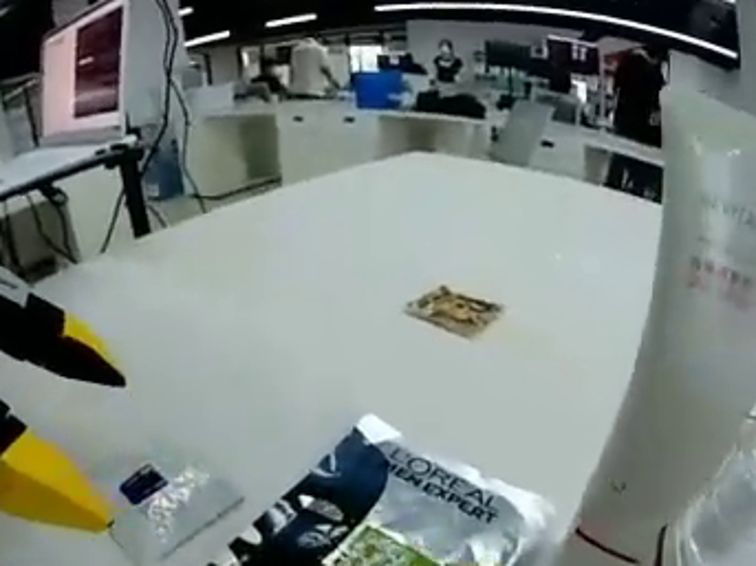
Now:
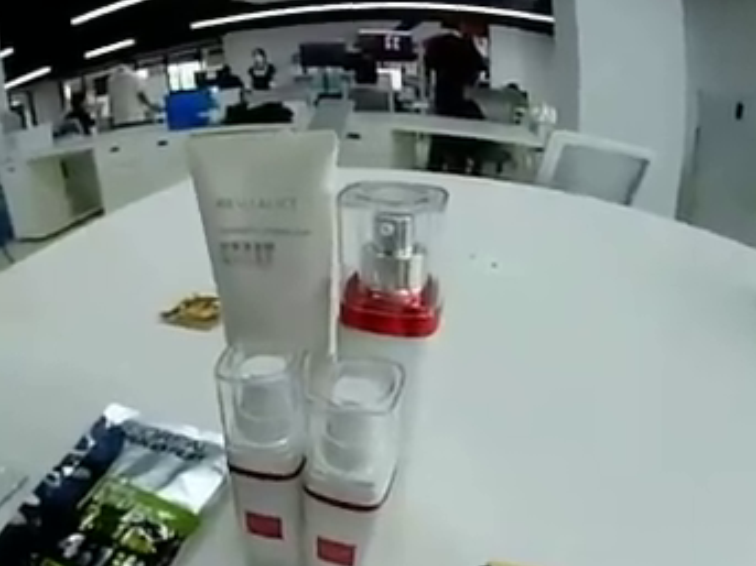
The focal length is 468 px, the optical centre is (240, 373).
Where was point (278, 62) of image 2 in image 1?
[464, 57]
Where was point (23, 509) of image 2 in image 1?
[235, 547]
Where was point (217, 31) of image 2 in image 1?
[401, 17]
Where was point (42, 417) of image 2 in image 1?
[263, 412]
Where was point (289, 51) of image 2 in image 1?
[473, 47]
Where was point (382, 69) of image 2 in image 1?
[571, 79]
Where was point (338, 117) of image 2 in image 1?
[538, 122]
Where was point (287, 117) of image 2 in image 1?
[481, 113]
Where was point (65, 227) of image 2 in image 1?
[239, 190]
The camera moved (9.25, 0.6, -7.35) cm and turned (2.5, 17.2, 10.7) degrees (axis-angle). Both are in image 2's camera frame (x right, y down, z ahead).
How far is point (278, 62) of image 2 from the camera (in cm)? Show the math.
Match in image 1: (464, 57)
Lens distortion: too large to triangulate
Depth by eye: about 461.7 cm
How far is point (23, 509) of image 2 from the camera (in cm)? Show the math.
Match in image 1: (235, 547)
Lens distortion: too large to triangulate
Depth by eye: about 26.3 cm
